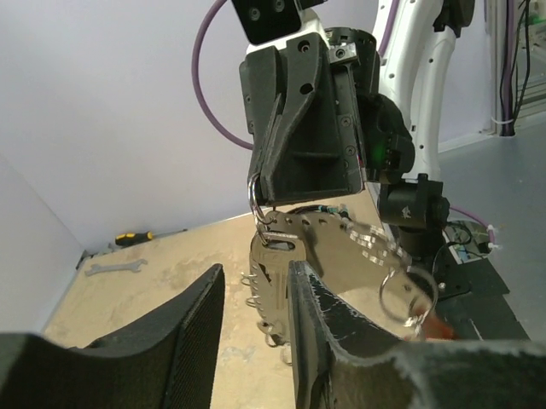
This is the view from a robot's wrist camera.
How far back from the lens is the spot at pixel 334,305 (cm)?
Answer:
10.0 cm.
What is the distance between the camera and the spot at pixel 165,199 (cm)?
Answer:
88.5 cm.
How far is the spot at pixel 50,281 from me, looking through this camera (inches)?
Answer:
33.3 in.
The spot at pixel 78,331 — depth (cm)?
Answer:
71.2 cm.
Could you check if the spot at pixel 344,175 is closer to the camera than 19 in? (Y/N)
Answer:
Y.
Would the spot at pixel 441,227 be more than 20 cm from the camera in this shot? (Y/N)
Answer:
Y.
